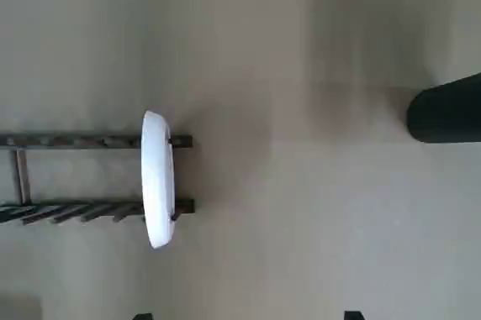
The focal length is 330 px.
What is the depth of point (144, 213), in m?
0.529
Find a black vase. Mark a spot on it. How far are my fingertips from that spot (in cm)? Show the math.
Where the fingertips would meet: pixel (252, 314), depth ≈ 15.6 cm
Black vase: pixel (466, 110), depth ≈ 42.7 cm
Forward = object depth − fingertip depth = 42.7 − 15.6 = 27.1 cm
Right of the fingertips ≈ 26.7 cm
Down from the fingertips ≈ -17.4 cm
Total distance = √(forward² + right² + down²) = √(27.1² + 26.7² + (-17.4)²) = 41.8 cm
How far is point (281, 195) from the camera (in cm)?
56.6
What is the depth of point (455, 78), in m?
0.572
